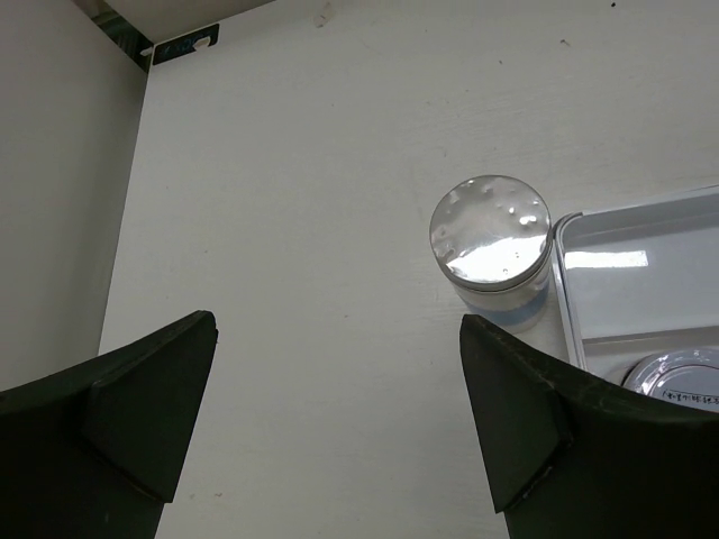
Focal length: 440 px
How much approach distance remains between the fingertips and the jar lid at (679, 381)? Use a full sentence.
The forward offset of the jar lid at (679, 381) from the gripper's fingertips along the tool axis is 37 millimeters.

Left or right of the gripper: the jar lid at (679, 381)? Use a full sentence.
In the photo, the jar lid at (679, 381) is found to the right of the gripper.

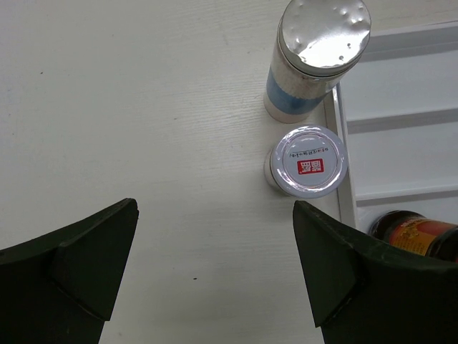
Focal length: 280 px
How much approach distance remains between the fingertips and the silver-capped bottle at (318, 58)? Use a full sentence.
The forward offset of the silver-capped bottle at (318, 58) from the gripper's fingertips along the tool axis is 88 millimeters.

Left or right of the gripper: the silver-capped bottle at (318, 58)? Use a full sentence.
In the photo, the silver-capped bottle at (318, 58) is found to the right of the gripper.

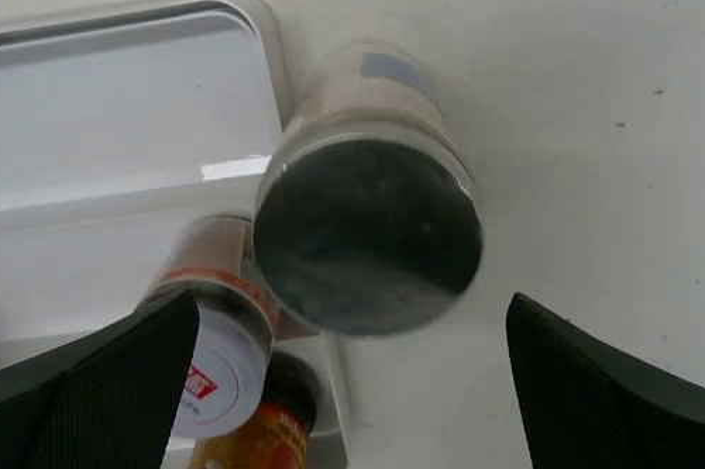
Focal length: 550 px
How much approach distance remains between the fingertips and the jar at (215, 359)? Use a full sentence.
The forward offset of the jar at (215, 359) from the gripper's fingertips along the tool axis is 16 millimeters.

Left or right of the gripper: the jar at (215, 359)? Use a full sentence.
In the photo, the jar at (215, 359) is found to the left of the gripper.

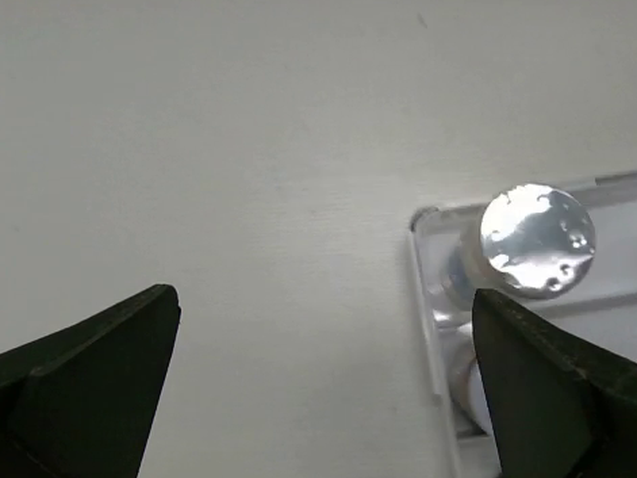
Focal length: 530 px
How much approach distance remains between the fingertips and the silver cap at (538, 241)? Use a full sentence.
The forward offset of the silver cap at (538, 241) from the gripper's fingertips along the tool axis is 85 millimeters.

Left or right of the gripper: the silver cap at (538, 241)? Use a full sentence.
In the photo, the silver cap at (538, 241) is found to the right of the gripper.

